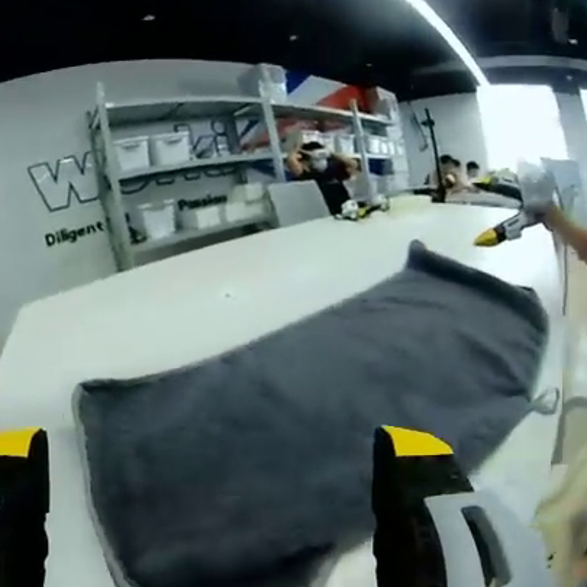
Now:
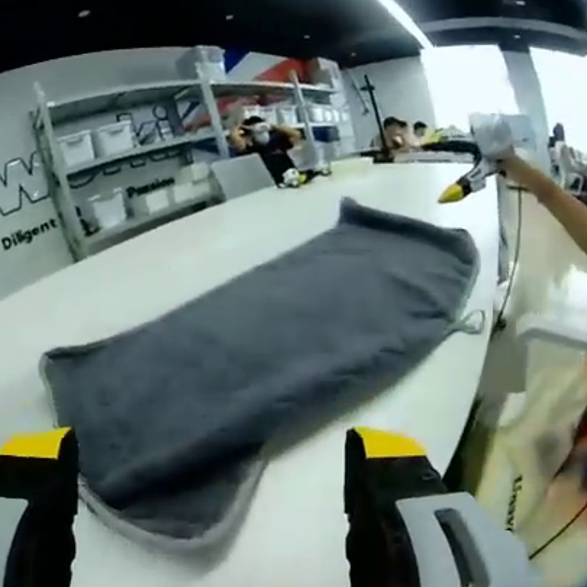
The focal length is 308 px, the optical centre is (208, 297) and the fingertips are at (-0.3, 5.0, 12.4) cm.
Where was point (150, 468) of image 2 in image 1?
[200, 557]
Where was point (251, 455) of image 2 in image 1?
[321, 553]
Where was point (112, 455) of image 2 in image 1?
[153, 529]
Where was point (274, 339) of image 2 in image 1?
[346, 405]
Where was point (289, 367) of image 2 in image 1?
[362, 442]
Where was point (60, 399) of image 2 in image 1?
[92, 442]
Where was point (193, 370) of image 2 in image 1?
[255, 432]
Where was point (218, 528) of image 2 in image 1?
out of view
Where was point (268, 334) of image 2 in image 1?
[340, 397]
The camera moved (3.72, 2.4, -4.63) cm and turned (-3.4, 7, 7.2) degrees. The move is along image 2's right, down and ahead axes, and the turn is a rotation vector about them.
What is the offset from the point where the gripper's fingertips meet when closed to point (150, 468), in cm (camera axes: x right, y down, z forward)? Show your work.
In image 1: (200, 557)
Lens distortion: too large to triangulate
Depth ≈ 17.7 cm
Right of the camera ≈ -3.8 cm
Down from the camera ≈ 11.2 cm
From the fingertips = (right, down, depth) - fingertips = (-3.8, 11.2, 17.7) - (-0.3, 5.0, 12.4) = (-3.5, 6.2, 5.3) cm
Between the fingers? no
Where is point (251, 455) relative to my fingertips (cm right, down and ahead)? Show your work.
In image 1: (321, 553)
Lens distortion: too large to triangulate
Depth ≈ 18.5 cm
Right of the camera ≈ 2.9 cm
Down from the camera ≈ 10.6 cm
From the fingertips = (right, down, depth) - fingertips = (2.9, 10.6, 18.5) - (-0.3, 5.0, 12.4) = (3.2, 5.6, 6.1) cm
Between the fingers? no
